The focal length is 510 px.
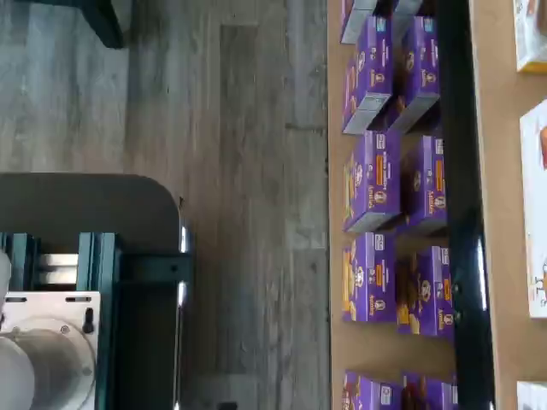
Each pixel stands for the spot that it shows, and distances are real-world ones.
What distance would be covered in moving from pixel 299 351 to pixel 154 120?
56.7cm

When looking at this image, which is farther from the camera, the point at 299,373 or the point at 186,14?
the point at 186,14

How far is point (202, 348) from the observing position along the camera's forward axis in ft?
3.346

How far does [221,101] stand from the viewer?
3.628ft

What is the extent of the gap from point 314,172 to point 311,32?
317 millimetres

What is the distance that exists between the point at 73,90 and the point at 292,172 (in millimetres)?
498

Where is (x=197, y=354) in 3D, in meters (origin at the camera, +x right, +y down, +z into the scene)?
(-0.163, 0.275, 1.018)

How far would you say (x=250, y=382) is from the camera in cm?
101.1

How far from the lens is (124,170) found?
1.076 m

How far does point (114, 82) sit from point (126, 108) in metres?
0.065

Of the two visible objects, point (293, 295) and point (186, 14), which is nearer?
point (293, 295)

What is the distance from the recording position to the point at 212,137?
109.2 centimetres

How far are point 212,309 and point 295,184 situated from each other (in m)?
0.307

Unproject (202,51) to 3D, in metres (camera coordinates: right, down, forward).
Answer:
(-0.169, -0.353, 1.123)

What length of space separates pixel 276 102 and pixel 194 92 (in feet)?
0.581

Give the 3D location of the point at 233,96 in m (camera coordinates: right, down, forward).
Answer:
(-0.101, -0.252, 1.108)

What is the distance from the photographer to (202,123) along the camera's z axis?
1097 millimetres

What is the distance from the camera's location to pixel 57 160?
1076 mm

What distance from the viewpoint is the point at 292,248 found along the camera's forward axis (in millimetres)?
1057

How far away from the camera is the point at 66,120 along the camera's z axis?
1.090m
